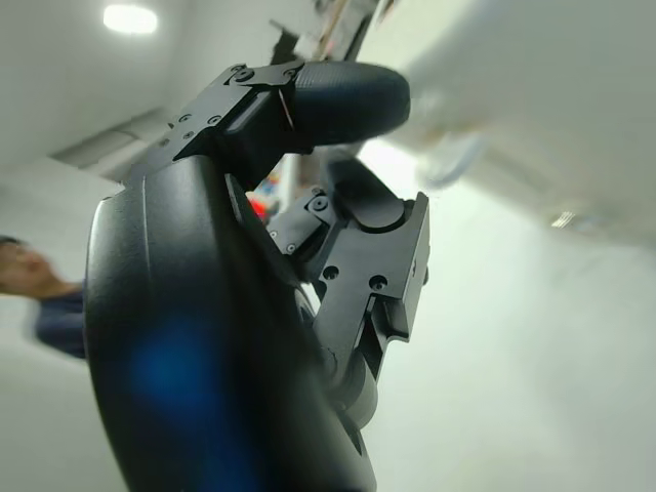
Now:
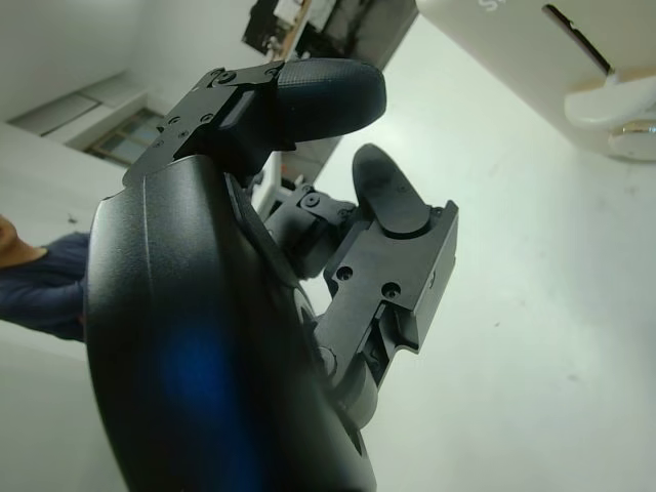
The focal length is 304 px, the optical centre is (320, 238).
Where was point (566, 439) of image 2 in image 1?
out of view
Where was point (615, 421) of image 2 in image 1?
out of view
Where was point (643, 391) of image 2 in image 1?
out of view
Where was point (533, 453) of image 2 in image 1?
out of view
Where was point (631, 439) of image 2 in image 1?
out of view
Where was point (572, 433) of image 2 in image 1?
out of view
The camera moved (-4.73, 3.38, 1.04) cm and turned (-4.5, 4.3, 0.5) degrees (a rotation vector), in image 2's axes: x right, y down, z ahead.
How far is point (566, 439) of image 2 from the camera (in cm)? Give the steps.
In image 1: out of view, so can't triangulate
Depth ≈ 15.8 cm
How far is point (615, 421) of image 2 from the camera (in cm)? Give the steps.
In image 1: out of view, so can't triangulate
Depth ≈ 14.3 cm
